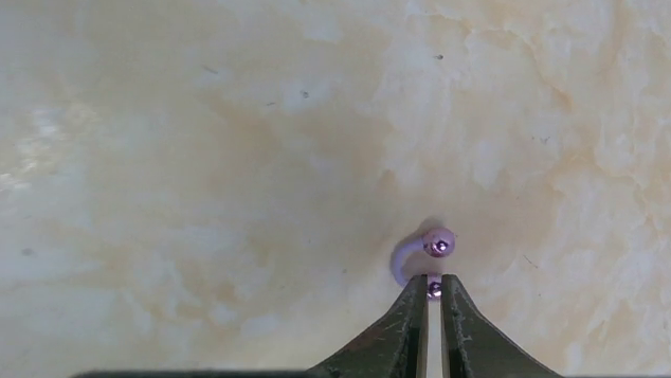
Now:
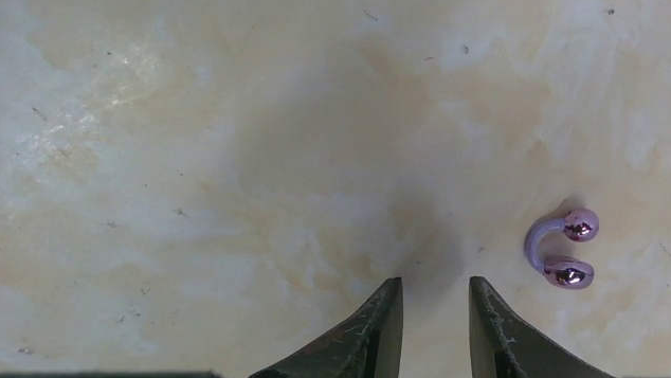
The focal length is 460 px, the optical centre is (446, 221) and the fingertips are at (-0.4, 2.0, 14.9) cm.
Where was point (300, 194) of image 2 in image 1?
[154, 229]
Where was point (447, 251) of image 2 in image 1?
[310, 275]
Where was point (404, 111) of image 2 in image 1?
[252, 150]
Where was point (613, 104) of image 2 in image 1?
[455, 135]
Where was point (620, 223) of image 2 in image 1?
[481, 240]
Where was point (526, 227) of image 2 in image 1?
[389, 248]
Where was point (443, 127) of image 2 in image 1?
[293, 162]
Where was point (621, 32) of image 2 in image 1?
[453, 73]
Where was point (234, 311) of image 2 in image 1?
[92, 345]
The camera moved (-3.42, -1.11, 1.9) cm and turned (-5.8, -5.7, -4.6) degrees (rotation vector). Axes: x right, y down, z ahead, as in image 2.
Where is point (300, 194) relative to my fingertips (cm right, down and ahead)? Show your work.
In image 1: (154, 229)
Lens distortion: small
With the camera's turn undone = (154, 229) rotated by (5.8, 5.7, 4.6) degrees = (215, 163)
Disparity in x = 215 - 300 = -85 px
Pixels from centre = 215 - 446 = -231 px
Depth = (focal length * move right - pixels from centre * move ahead) / disparity = (460 * (-3.42) - (-231) * 1.9) / (-85) = (-1573.2 - (-438.9)) / (-85) = -1134.3 / (-85) = 13.3 cm
Right of the camera = (x - centre x) * depth / focal length = (300 - 446) * 13.3 / 460 = -4.2 cm
Down from the camera = (y - centre y) * depth / focal length = (194 - 221) * 13.3 / 460 = -0.8 cm
From the fingertips = (right, down, depth) - fingertips = (-4.2, -0.8, 13.3) - (-0.4, 2.0, 14.9) = (-3.8, -2.8, -1.6) cm
Would closing now pinch that exact spot? no
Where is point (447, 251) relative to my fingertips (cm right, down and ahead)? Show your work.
In image 1: (310, 275)
Lens distortion: small
With the camera's turn undone = (310, 275) rotated by (5.8, 5.7, 4.6) degrees = (357, 219)
Disparity in x = 357 - 447 = -90 px
Pixels from centre = 357 - 446 = -89 px
Depth = (focal length * move right - pixels from centre * move ahead) / disparity = (460 * (-3.42) - (-89) * 1.9) / (-90) = (-1573.2 - (-169.1)) / (-90) = -1404.1 / (-90) = 15.6 cm
Right of the camera = (x - centre x) * depth / focal length = (447 - 446) * 15.6 / 460 = 0.0 cm
Down from the camera = (y - centre y) * depth / focal length = (251 - 221) * 15.6 / 460 = 1.0 cm
From the fingertips = (right, down, depth) - fingertips = (0.0, 1.0, 15.6) - (-0.4, 2.0, 14.9) = (0.4, -1.0, 0.7) cm
Would closing now pinch that exact spot? maybe
